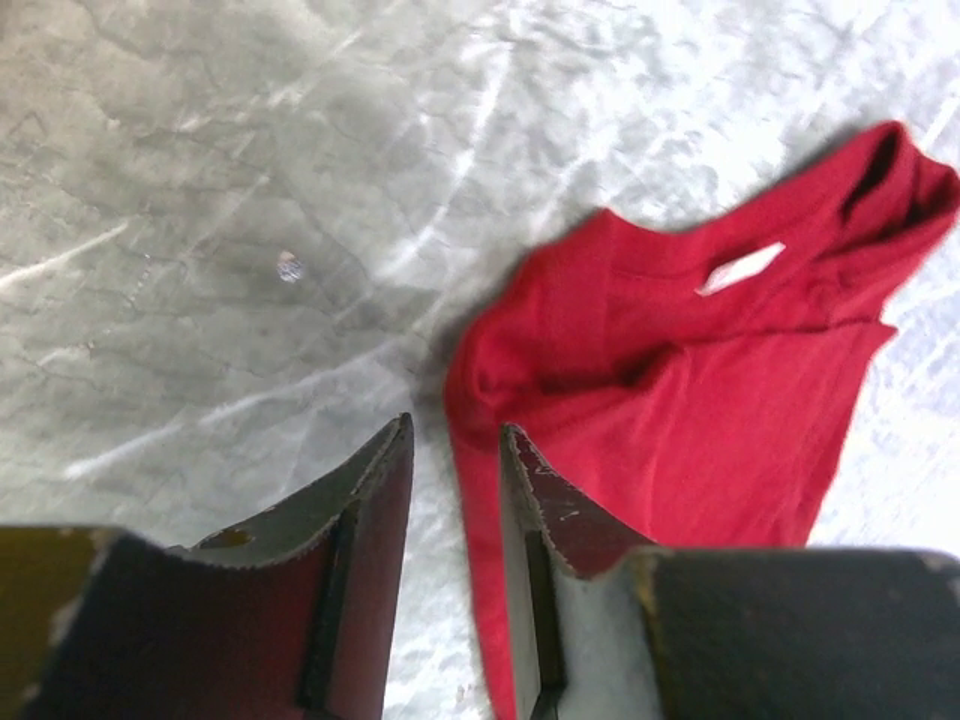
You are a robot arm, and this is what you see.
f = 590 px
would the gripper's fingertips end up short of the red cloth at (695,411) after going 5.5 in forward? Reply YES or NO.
NO
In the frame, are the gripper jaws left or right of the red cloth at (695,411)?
left
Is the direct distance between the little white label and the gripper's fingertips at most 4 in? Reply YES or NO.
NO
